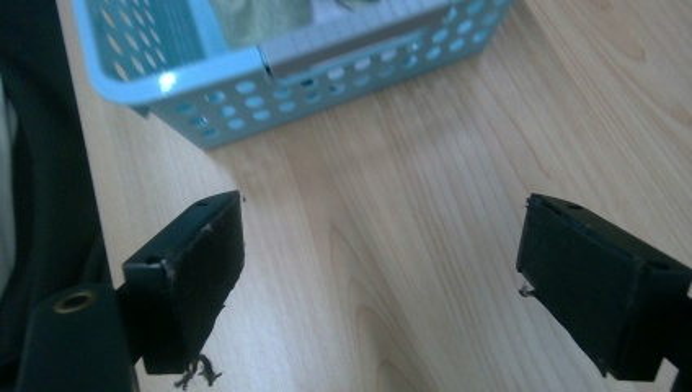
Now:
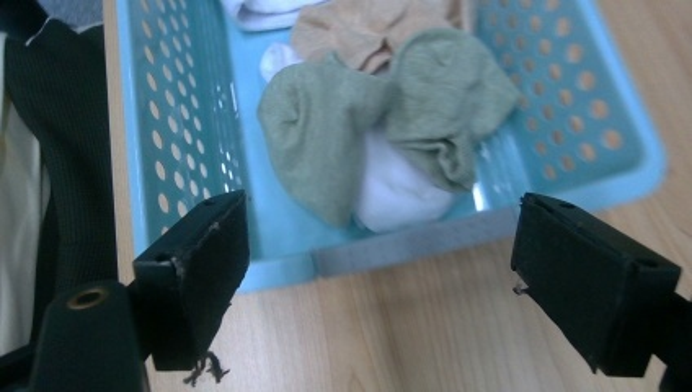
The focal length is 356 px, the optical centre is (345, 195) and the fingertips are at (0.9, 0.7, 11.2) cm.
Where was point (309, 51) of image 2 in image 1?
out of view
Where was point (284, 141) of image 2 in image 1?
[231, 3]
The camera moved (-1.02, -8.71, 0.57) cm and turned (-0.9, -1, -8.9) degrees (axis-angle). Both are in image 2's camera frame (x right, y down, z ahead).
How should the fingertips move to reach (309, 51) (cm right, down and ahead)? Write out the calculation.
In image 1: out of view, so can't triangulate
Depth by eye: about 21.9 cm
Right of the camera = (x - centre x) * depth / focal length = (309 - 345) * 21.9 / 356 = -2.2 cm
Down from the camera = (y - centre y) * depth / focal length = (51 - 195) * 21.9 / 356 = -8.9 cm
From the fingertips = (right, down, depth) - fingertips = (-2.2, -8.9, 21.9) - (0.9, 0.7, 11.2) = (-3.1, -9.6, 10.7) cm
Is that point where the fingertips would close? no
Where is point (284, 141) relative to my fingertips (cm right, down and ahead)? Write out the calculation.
In image 1: (231, 3)
Lens distortion: small
Corrected for the turn = (231, 3) rotated by (0.9, 1, 8.9) degrees = (268, -18)
Parallax in y = -18 - 141 = -159 px
Pixels from centre = -18 - 195 = -213 px
Depth = (focal length * move down - pixels from centre * move ahead) / parallax = (356 * (-8.71) - (-213) * 0.57) / (-159) = (-3100.76 - (-121.41)) / (-159) = -2979.35 / (-159) = 18.7 cm
Right of the camera = (x - centre x) * depth / focal length = (284 - 345) * 18.7 / 356 = -3.2 cm
Down from the camera = (y - centre y) * depth / focal length = (141 - 195) * 18.7 / 356 = -2.8 cm
From the fingertips = (right, down, depth) - fingertips = (-3.2, -2.8, 18.7) - (0.9, 0.7, 11.2) = (-4.1, -3.5, 7.5) cm
Is that point where the fingertips would close? no
